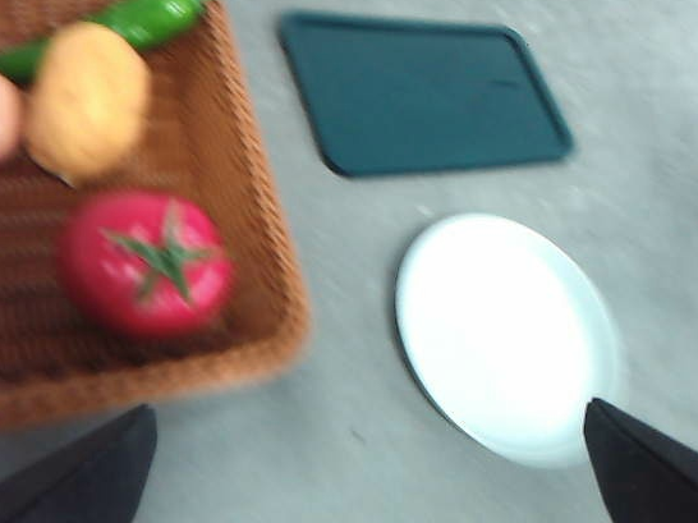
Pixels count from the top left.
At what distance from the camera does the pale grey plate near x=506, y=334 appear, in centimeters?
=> 43.6 centimeters
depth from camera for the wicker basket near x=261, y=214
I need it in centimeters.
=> 34.2 centimeters
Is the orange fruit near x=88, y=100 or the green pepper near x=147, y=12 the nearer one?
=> the orange fruit
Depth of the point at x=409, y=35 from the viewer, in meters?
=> 0.557 meters
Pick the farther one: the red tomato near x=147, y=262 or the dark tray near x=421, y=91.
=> the dark tray
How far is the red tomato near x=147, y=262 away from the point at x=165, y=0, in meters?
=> 0.195 meters
